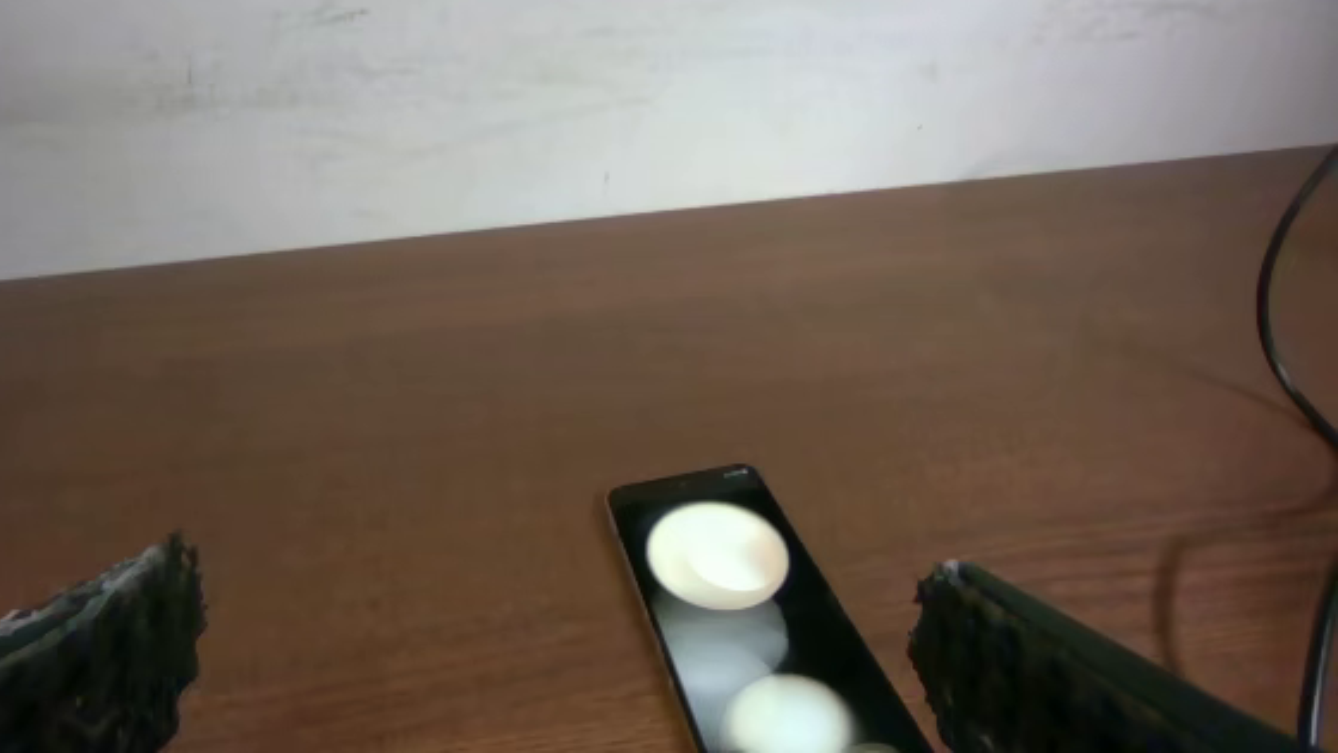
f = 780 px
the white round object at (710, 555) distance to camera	0.31 m
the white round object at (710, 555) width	0.05 m
